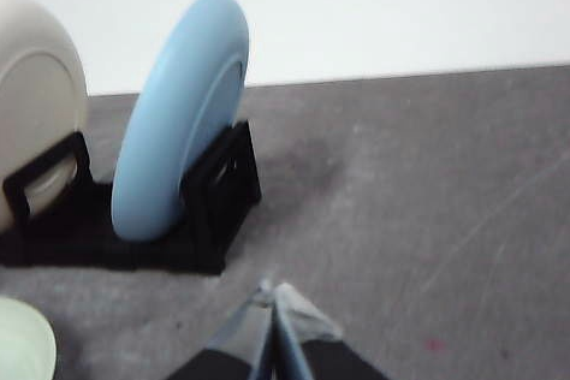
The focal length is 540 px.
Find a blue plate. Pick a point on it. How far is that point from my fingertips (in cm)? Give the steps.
Where the fingertips would meet: at (274, 298), depth ≈ 13.4 cm
Blue plate: at (191, 90), depth ≈ 32.5 cm
Forward = object depth − fingertip depth = 32.5 − 13.4 = 19.1 cm
Right of the fingertips ≈ -5.0 cm
Down from the fingertips ≈ -8.8 cm
Distance = √(forward² + right² + down²) = √(19.1² + (-5.0)² + (-8.8)²) = 21.6 cm
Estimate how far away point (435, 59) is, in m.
0.726
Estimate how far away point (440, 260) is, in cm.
37.7
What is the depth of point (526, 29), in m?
0.683
